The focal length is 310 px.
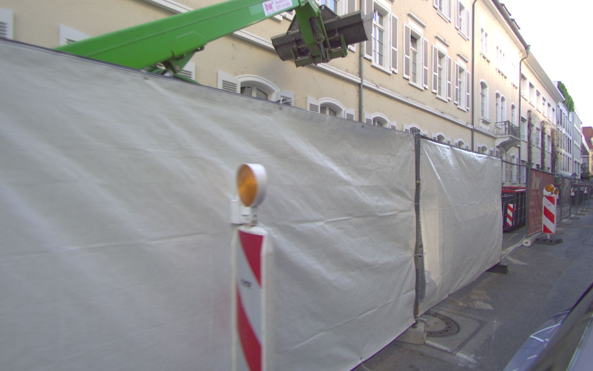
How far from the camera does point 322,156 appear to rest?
2.00m

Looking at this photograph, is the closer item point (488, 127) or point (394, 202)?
point (394, 202)

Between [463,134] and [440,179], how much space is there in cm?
1646

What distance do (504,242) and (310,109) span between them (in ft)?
27.6

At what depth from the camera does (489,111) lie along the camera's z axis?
21017 millimetres

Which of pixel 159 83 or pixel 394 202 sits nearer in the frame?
pixel 159 83

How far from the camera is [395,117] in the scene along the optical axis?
40.6ft

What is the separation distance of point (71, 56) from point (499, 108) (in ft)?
90.8

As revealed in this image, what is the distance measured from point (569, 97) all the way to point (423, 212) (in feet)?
202

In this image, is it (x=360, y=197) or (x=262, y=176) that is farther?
(x=360, y=197)

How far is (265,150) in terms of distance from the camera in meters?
1.57

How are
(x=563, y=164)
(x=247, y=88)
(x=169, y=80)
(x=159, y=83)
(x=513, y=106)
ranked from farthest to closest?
(x=563, y=164), (x=513, y=106), (x=247, y=88), (x=159, y=83), (x=169, y=80)

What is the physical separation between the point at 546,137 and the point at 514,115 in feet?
48.1

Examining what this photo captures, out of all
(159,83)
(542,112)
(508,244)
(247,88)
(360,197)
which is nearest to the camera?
(159,83)

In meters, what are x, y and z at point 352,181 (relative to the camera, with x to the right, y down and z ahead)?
(0.42, -0.03, 2.34)

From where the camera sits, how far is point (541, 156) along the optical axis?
3414 cm

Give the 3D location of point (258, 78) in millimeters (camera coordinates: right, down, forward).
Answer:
(-212, -568, 1703)

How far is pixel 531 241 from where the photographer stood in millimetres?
8109

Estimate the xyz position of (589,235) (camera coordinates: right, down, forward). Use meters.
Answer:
(8.78, 1.45, 9.46)

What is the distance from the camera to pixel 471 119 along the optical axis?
727 inches

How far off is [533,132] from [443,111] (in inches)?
868

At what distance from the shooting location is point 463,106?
17.5 m

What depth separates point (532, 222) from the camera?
8547 millimetres
